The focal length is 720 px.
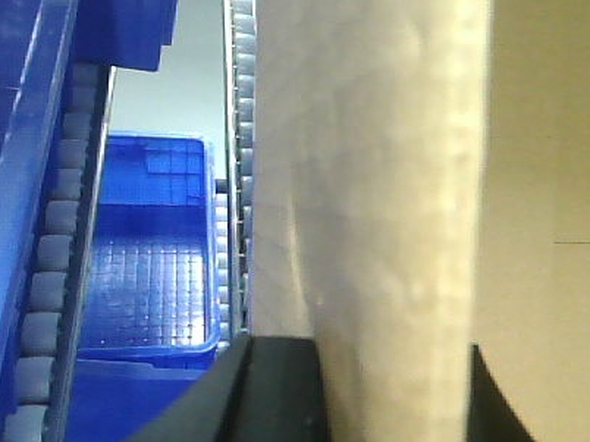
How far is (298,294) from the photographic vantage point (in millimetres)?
131

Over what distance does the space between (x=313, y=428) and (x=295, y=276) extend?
0.157 ft

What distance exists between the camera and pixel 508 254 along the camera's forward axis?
0.333 m

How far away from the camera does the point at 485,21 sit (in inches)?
2.56

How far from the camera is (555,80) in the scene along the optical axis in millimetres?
335

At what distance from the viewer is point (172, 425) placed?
9.0cm

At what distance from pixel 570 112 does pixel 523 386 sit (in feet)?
0.431

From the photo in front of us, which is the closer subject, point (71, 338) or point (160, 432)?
point (160, 432)

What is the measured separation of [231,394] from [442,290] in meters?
0.040

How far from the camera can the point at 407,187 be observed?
7.3cm

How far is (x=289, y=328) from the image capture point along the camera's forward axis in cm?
14.0

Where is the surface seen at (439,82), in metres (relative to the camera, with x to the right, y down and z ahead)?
(0.014, -0.013, 0.068)

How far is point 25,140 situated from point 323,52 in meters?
0.327

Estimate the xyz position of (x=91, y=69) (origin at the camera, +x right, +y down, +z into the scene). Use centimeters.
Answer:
(-19.3, -14.4, 70.8)

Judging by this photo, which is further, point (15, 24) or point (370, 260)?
point (15, 24)

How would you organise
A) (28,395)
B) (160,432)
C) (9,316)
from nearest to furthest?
(160,432) → (9,316) → (28,395)

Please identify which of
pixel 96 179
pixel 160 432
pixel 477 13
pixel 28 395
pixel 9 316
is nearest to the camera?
pixel 477 13

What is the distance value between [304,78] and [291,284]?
0.040 meters

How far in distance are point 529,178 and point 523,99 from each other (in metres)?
0.037

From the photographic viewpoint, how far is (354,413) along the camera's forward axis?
0.086 m

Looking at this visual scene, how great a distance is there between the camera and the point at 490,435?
0.088 meters

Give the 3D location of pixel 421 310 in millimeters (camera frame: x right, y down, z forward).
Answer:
(13, 9, 72)

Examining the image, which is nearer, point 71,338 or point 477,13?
point 477,13
